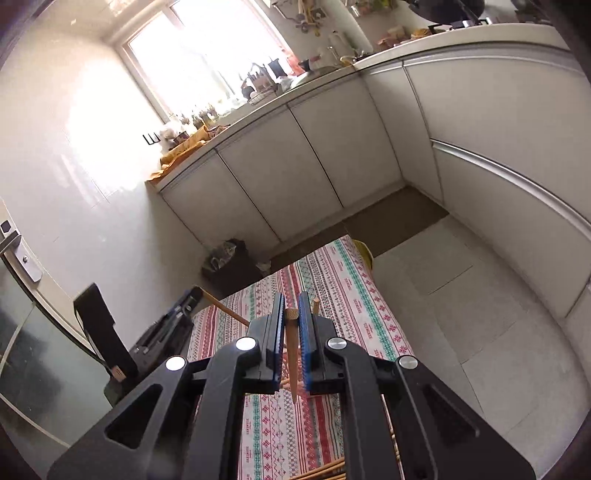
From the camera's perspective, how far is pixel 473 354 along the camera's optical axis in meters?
0.452

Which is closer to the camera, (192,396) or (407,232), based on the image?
(192,396)

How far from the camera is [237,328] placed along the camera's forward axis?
24.16 inches

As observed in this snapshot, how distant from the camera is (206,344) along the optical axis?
2.036 feet

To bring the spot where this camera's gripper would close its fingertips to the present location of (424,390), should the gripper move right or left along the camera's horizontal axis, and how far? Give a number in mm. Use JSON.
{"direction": "right", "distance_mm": 44}

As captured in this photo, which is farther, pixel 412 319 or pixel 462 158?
pixel 412 319

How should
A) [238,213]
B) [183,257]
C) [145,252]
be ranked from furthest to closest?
1. [238,213]
2. [183,257]
3. [145,252]

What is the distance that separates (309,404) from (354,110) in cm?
113.9

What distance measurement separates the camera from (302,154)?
1.035 metres

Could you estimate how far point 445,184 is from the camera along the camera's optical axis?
0.739m

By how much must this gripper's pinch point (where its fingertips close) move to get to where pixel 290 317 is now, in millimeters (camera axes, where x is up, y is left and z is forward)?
(-3, 2, -10)

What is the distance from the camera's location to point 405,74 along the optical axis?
53.8cm

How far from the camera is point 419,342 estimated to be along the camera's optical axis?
1.955ft

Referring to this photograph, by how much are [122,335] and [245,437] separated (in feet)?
1.513

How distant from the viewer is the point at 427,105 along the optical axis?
553 millimetres

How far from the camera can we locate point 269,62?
3.903ft

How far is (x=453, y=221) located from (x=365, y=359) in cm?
105.5

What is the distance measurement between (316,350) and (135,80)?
209.7cm

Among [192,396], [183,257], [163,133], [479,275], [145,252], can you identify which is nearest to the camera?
[192,396]

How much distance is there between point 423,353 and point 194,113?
1.834 m

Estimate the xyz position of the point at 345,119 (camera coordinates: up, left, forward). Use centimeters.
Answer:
(59.6, -25.7, 95.4)

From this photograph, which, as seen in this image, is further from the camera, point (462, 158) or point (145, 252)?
point (145, 252)

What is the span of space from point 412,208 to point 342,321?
2.808ft

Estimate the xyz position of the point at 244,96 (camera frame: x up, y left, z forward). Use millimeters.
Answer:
(1013, 323, 1301)

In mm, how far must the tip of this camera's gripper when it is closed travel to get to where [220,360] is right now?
66

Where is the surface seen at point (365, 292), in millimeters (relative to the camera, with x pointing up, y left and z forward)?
(-111, -169, 494)

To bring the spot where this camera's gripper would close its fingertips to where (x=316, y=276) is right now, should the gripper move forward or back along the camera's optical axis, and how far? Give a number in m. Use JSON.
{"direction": "forward", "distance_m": 0.487}
